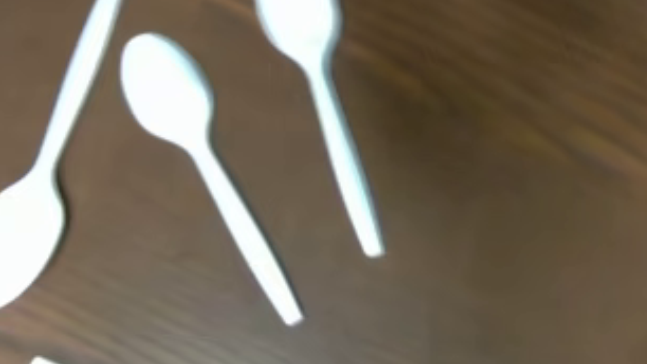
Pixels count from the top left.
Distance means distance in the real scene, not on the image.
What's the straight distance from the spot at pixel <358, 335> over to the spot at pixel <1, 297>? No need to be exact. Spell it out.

seventeen centimetres

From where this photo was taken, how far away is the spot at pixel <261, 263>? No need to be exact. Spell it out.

thirty-five centimetres

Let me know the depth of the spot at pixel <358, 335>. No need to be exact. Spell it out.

thirty-five centimetres

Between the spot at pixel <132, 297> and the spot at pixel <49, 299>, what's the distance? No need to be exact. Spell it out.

four centimetres

